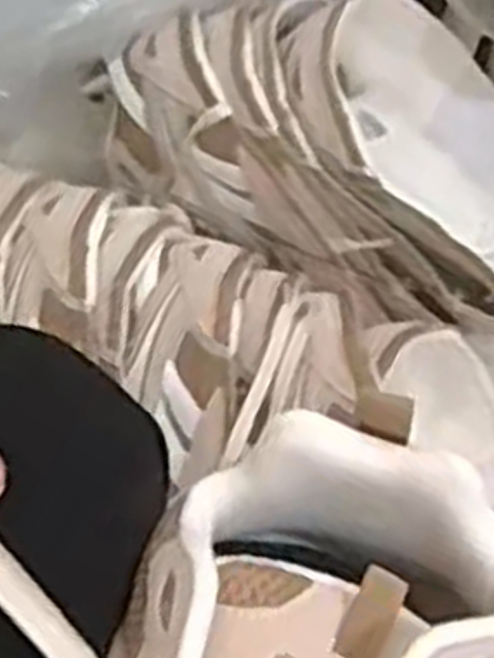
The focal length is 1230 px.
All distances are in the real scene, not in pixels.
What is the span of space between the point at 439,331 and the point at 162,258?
0.160m

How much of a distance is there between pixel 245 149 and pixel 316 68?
0.061m

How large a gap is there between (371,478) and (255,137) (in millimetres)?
368

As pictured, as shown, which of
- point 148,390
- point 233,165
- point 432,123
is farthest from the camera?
point 432,123

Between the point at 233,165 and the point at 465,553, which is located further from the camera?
the point at 233,165

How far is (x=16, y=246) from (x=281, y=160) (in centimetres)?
15.8

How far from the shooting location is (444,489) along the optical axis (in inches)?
13.75

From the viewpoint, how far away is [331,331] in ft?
2.058

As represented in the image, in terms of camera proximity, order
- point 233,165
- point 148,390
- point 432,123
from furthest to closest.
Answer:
point 432,123 > point 233,165 > point 148,390

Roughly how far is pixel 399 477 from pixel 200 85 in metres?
0.388

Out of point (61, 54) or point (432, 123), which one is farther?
point (432, 123)

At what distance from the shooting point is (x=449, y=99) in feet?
2.588

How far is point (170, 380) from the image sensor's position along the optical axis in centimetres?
62.2

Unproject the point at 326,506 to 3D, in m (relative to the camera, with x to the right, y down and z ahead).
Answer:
(0.022, 0.051, 0.356)

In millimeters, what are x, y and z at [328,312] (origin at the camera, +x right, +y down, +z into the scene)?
(41, -9, 639)

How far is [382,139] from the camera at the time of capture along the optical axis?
772 mm

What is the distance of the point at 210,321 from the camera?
2.027ft

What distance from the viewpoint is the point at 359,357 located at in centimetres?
61.9

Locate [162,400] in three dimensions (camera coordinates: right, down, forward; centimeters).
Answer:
(-4.3, 3.6, 62.4)

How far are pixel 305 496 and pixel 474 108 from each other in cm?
48.9

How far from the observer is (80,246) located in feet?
2.071

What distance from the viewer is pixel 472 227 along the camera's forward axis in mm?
771
